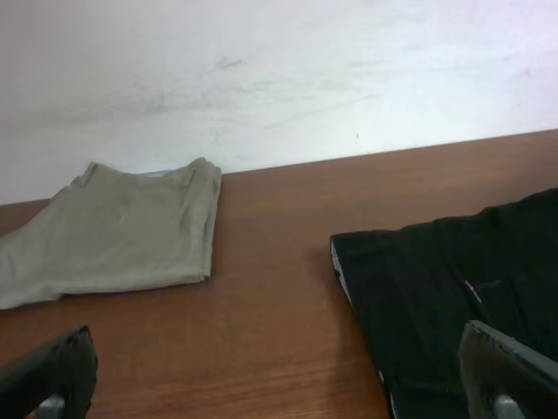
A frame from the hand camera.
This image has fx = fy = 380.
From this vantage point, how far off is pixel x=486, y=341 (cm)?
Its depth is about 8.3 centimetres.
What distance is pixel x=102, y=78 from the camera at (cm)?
That's 54.7 centimetres.
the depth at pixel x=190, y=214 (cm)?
46.0 centimetres or so.
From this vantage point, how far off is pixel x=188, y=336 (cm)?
Estimated at 32.9 centimetres.
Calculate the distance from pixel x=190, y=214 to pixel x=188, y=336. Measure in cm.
Roughly 17.0 centimetres.
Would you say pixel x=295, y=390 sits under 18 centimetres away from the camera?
No.
